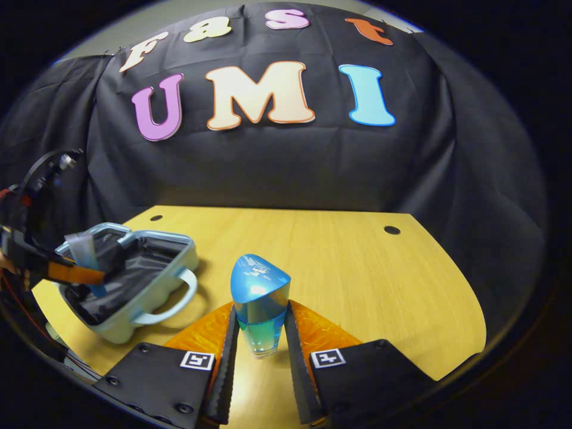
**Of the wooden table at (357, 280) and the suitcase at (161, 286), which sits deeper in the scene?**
wooden table

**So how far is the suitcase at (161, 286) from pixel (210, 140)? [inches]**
22.7

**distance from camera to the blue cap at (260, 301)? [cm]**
9.7

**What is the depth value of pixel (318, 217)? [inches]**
26.0

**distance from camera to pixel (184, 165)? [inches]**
25.9

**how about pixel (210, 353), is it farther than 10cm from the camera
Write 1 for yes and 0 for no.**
0

